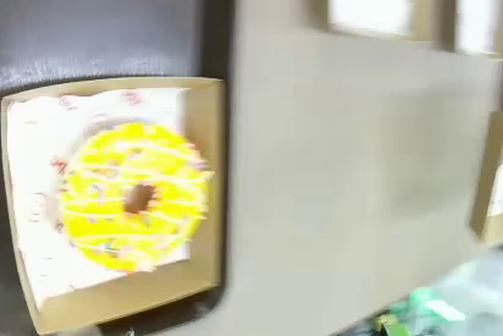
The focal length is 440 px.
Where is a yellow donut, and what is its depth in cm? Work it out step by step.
Position in the image: (136, 196)
Edges: (99, 263), (166, 128)
Apparent size = √((166 - 99)² + (263 - 128)²) = 151 px
Physical size ≈ 9.1 cm
Depth = focal length · physical size / apparent size = 440 · 9.1 / 151 = 26.5 cm
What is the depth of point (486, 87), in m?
0.536
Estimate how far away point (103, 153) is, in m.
0.236
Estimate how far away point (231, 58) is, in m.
0.278
